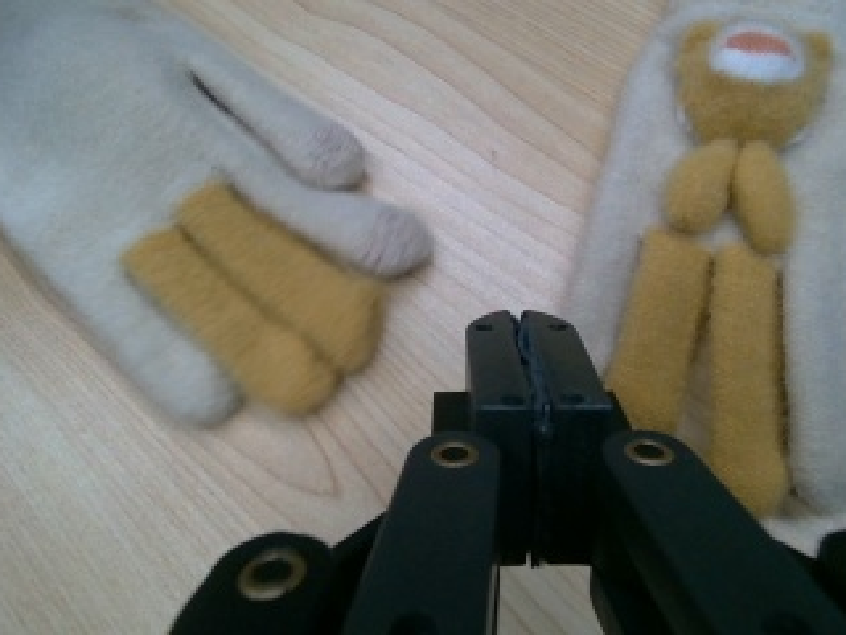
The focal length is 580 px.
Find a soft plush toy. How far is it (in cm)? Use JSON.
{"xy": [773, 123], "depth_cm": 15.3}
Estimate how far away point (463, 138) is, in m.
0.18
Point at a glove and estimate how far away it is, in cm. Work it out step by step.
Position in the image: (157, 175)
Opposite edges: (35, 271), (257, 79)
Size in pixels = √((257 − 35)² + (271 − 79)²) = 294 px
Real size ≈ 8.2 cm
Depth = focal length × real size ÷ size in pixels = 580 × 8.2 ÷ 294 = 16.2 cm
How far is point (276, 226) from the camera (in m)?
0.16
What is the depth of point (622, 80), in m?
0.19
